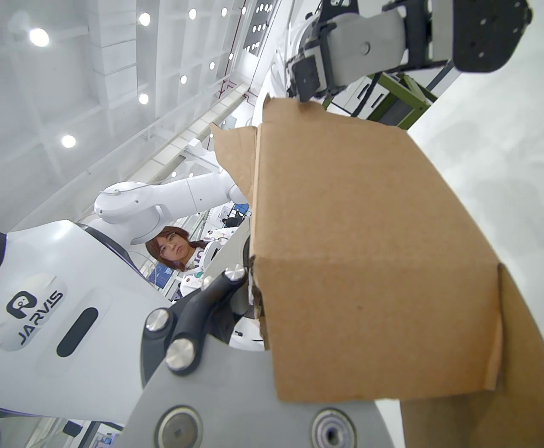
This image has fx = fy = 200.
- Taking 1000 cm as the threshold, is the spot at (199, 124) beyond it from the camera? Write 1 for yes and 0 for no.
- 0
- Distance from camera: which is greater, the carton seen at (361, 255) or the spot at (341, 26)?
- the spot at (341, 26)
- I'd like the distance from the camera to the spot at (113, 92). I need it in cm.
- 400 cm
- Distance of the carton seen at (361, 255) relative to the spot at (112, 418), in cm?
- 47 cm
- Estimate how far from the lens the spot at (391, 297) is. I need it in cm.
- 6 cm
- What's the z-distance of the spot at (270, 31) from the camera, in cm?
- 553 cm
